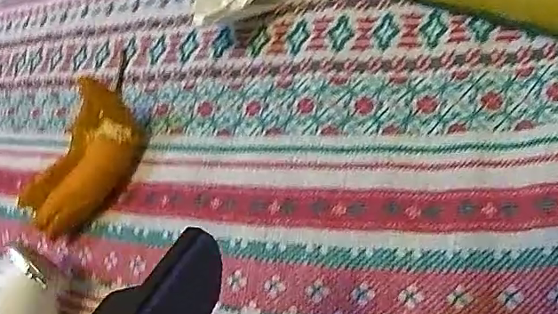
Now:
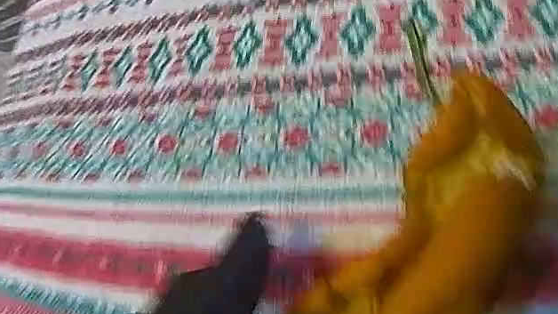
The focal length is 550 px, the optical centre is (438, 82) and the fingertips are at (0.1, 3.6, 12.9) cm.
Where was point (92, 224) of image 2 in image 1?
out of view
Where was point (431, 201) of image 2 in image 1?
[82, 147]
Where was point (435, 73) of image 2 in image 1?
[125, 81]
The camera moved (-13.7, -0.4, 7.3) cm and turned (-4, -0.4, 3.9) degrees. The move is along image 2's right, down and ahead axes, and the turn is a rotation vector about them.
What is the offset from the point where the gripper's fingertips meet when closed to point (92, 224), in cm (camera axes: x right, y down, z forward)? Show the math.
Same point in image 1: out of view, so can't triangulate
Estimated depth ≈ 14.4 cm
Right of the camera ≈ -10.9 cm
Down from the camera ≈ 4.5 cm
Offset = (right, down, depth) - fingertips = (-10.9, 4.5, 14.4) - (0.1, 3.6, 12.9) = (-11.0, 0.9, 1.5) cm
Between the fingers? no
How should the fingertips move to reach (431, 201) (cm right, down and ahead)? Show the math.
Same point in image 1: (82, 147)
Lens distortion: too large to triangulate
Estimated depth ≈ 11.7 cm
Right of the camera = (x - centre x) × depth / focal length = (431 - 438) × 11.7 / 550 = -0.1 cm
Down from the camera = (y - centre y) × depth / focal length = (201 - 82) × 11.7 / 550 = 2.5 cm
Offset = (right, down, depth) - fingertips = (-0.1, 2.5, 11.7) - (0.1, 3.6, 12.9) = (-0.2, -1.1, -1.2) cm
Between the fingers? maybe
